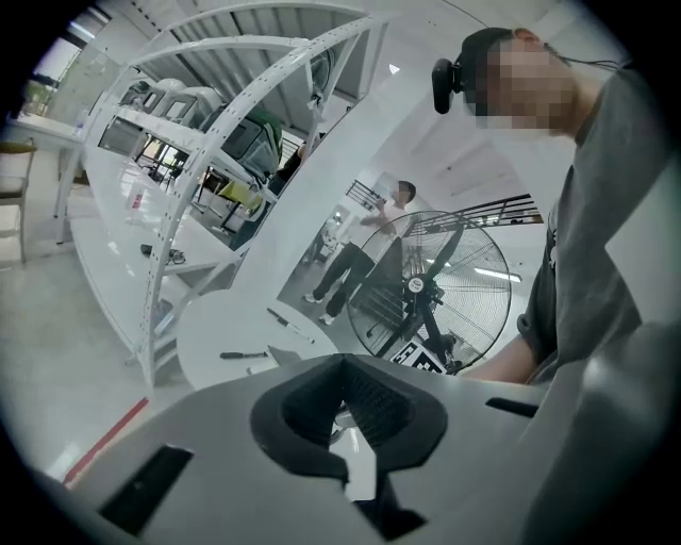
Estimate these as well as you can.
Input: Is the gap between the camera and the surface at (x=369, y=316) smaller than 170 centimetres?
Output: Yes
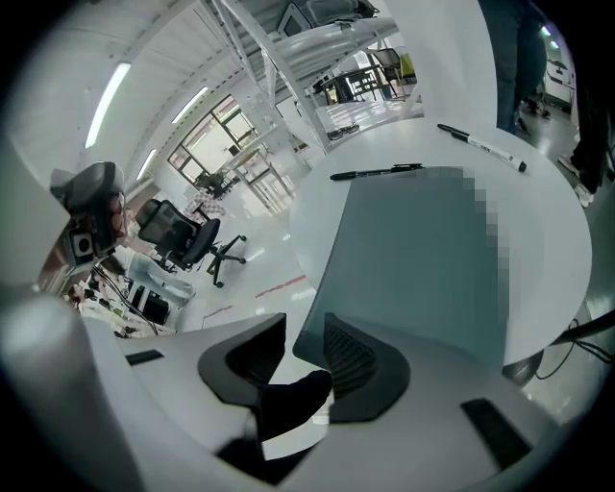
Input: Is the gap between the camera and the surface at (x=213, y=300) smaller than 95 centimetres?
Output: No
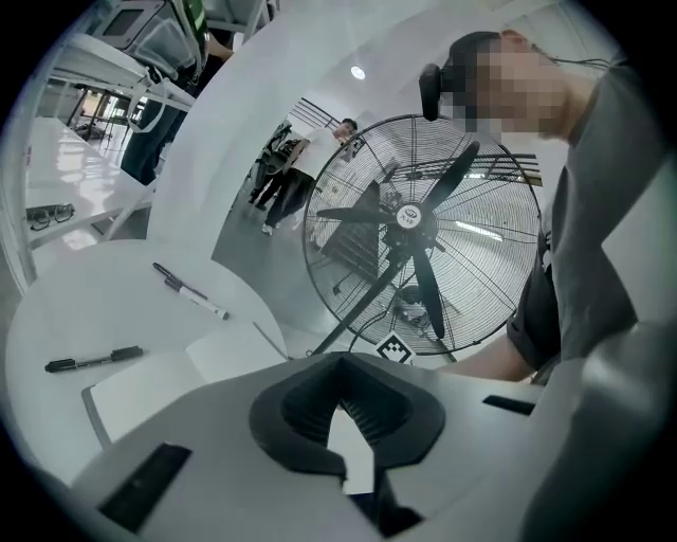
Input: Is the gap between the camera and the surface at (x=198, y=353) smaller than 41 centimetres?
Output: Yes
